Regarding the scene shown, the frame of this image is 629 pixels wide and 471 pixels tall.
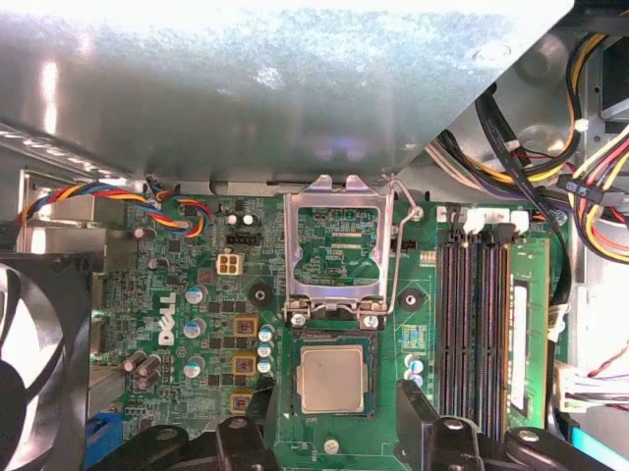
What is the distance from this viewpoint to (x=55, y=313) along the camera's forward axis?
136mm

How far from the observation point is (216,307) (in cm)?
19.5

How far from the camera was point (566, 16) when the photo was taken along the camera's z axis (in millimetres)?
209

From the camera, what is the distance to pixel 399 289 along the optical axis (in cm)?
19.7

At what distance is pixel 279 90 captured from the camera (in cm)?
8.8

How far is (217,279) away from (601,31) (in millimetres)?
235

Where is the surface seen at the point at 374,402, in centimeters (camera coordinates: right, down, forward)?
(3.0, 8.1, 19.3)

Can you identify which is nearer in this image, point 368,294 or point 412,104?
point 412,104

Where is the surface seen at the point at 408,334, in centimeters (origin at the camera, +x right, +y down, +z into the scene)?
(4.7, 4.7, 19.6)

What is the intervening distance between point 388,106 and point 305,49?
32mm

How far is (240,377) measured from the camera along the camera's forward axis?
7.60 inches

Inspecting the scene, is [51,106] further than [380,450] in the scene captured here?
No

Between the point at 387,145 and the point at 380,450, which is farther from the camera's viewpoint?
the point at 380,450

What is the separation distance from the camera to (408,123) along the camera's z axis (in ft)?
0.351

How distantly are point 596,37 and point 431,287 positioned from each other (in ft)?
0.505

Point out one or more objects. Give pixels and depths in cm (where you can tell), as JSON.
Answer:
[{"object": "thin wire lever", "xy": [396, 263]}, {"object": "square metal-framed socket", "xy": [334, 339], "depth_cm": 19.2}, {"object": "green motherboard", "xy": [198, 295], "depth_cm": 18.7}]

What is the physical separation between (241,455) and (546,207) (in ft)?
0.558

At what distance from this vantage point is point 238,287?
19.7 centimetres
